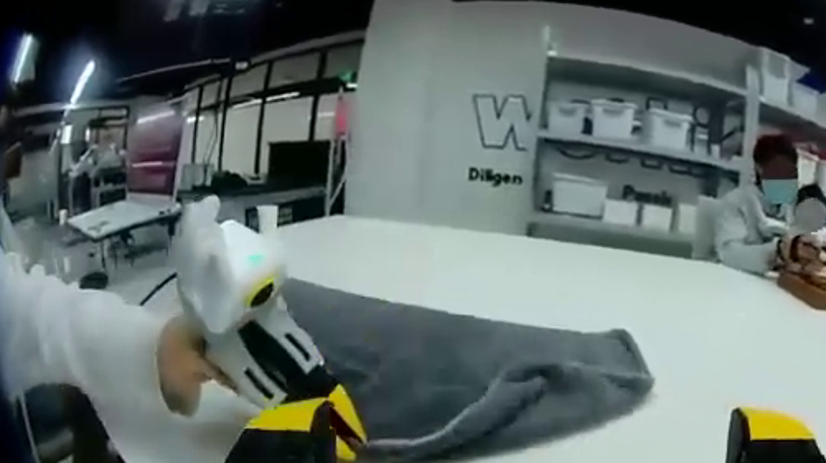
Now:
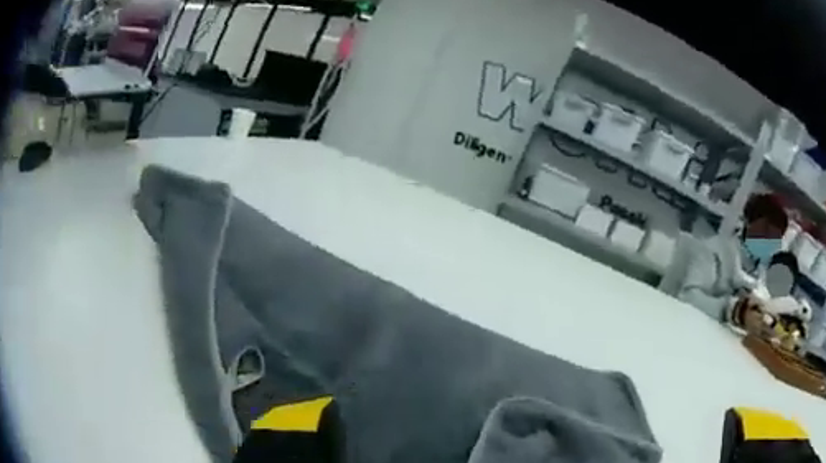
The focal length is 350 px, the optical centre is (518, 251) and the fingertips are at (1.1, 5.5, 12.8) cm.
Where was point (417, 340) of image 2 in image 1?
[434, 338]
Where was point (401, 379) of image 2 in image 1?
[421, 365]
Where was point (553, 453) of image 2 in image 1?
[544, 390]
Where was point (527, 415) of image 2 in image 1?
[523, 368]
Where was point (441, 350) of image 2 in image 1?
[453, 342]
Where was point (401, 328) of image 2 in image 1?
[421, 333]
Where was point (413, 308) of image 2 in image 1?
[431, 319]
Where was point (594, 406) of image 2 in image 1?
[591, 357]
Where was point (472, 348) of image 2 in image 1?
[479, 336]
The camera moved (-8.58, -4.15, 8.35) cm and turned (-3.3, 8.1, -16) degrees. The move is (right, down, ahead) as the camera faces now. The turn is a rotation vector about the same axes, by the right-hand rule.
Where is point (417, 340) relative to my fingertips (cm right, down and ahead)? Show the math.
Match in image 1: (434, 338)
Lens distortion: small
Without the rotation = (434, 338) rotated by (3.3, -8.1, 16) degrees = (362, 286)
Disparity in x = 362 - 417 = -55 px
Pixels from centre = 362 - 518 = -156 px
Depth = (focal length * move right - pixels from centre * move ahead) / disparity = (350 * (-8.58) - (-156) * 8.35) / (-55) = (-3003 - (-1302.6)) / (-55) = -1700.4 / (-55) = 30.9 cm
Right of the camera: about -9.4 cm
Down from the camera: about 8.3 cm
From the fingertips = (right, down, depth) - fingertips = (-9.4, 8.3, 30.9) - (1.1, 5.5, 12.8) = (-10.5, 2.8, 18.1) cm
Between the fingers? no
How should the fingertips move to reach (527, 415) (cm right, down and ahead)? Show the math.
Match in image 1: (523, 368)
Lens distortion: small
Without the rotation = (523, 368) rotated by (3.3, -8.1, 16) degrees = (445, 338)
Disparity in x = 445 - 527 = -82 px
Pixels from centre = 445 - 518 = -73 px
Depth = (focal length * move right - pixels from centre * move ahead) / disparity = (350 * (-8.58) - (-73) * 8.35) / (-82) = (-3003 - (-609.55)) / (-82) = -2393.45 / (-82) = 29.2 cm
Right of the camera: about 0.8 cm
Down from the camera: about 15.0 cm
From the fingertips = (right, down, depth) - fingertips = (0.8, 15.0, 29.2) - (1.1, 5.5, 12.8) = (-0.3, 9.5, 16.4) cm
Between the fingers? no
